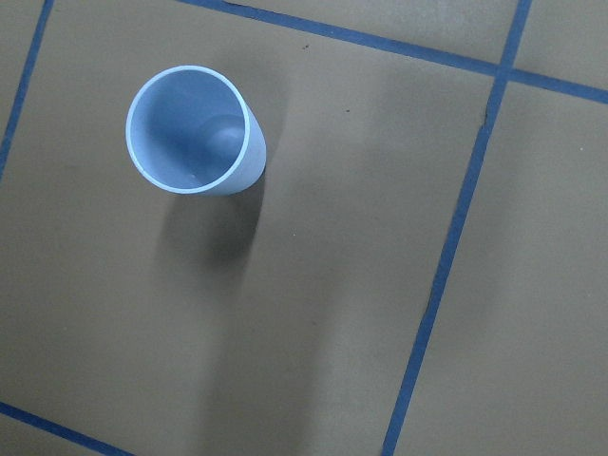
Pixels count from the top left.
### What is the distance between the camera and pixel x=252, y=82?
About 37.0 centimetres.

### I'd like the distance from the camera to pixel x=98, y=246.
About 38.4 centimetres.

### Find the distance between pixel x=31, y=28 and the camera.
About 39.7 centimetres.

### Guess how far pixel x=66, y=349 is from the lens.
About 38.6 centimetres.

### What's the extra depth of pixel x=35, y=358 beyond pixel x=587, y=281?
About 5.4 centimetres.

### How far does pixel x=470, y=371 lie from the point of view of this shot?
About 34.4 centimetres.

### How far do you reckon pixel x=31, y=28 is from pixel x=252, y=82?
About 21.3 centimetres.

